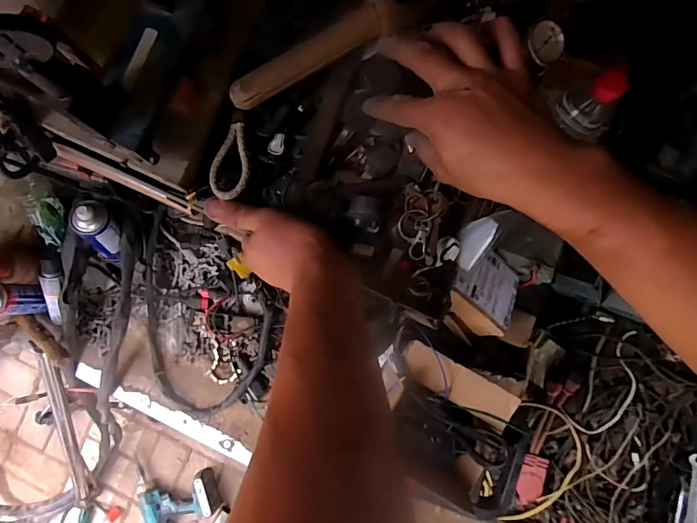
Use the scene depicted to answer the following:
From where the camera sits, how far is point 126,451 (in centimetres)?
114.9

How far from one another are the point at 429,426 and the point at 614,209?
36.3cm

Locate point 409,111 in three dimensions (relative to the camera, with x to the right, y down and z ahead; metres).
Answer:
(0.042, -0.106, 0.312)

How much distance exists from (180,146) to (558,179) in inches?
10.73

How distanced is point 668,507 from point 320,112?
3.076ft

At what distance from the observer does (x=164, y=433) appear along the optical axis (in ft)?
3.866

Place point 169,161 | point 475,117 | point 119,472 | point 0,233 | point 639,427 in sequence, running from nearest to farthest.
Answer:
point 475,117, point 169,161, point 0,233, point 639,427, point 119,472

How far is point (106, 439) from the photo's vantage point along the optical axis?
3.577ft

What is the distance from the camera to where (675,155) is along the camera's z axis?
2.377ft

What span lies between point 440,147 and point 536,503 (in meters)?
0.813

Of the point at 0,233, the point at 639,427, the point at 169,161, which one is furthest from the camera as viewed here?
the point at 639,427

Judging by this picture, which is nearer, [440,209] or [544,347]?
[440,209]

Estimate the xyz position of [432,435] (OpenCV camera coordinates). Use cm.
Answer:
(10.0, 21.1, 53.6)

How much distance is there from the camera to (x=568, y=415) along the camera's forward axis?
33.31 inches

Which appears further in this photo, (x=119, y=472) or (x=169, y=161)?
(x=119, y=472)

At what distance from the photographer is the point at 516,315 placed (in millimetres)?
659

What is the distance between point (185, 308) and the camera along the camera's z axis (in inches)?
34.59

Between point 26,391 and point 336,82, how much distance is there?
137.4 centimetres

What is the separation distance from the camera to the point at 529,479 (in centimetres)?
84.2

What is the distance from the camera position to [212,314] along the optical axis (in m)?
0.860

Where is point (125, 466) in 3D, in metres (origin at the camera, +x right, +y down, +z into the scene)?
(-0.625, 0.574, 1.153)

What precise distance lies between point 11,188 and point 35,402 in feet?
2.435
